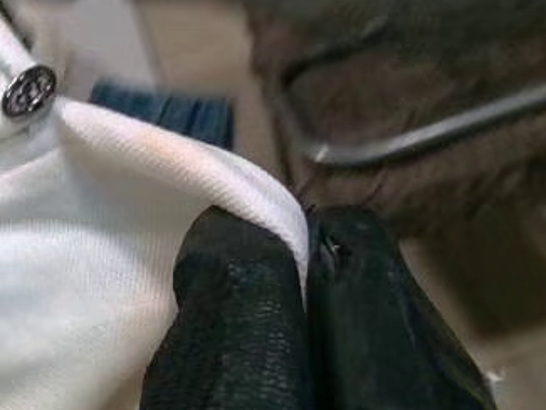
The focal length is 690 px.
Work out how far the spot at (244, 368) is from the camera's viewpoint.
(A) 0.7 inches
(B) 1.1 inches
(C) 1.6 inches
(D) 2.4 inches
D
Which is farther away in this picture, the spot at (535, 177) or the spot at (46, 333)?
(A) the spot at (46, 333)
(B) the spot at (535, 177)
B
Depth estimate for the spot at (442, 190), please.
(A) 29.4 inches
(B) 45.1 inches
(C) 12.5 inches
(D) 19.1 inches
A
How far is the spot at (244, 368) from the spot at (128, 204)?
(A) 3.6 inches
(B) 1.8 inches
(C) 7.2 inches
B
Let me know the depth of the spot at (93, 232).
(A) 4.1 inches
(B) 6.6 inches
(C) 10.5 inches
(D) 16.8 inches
A
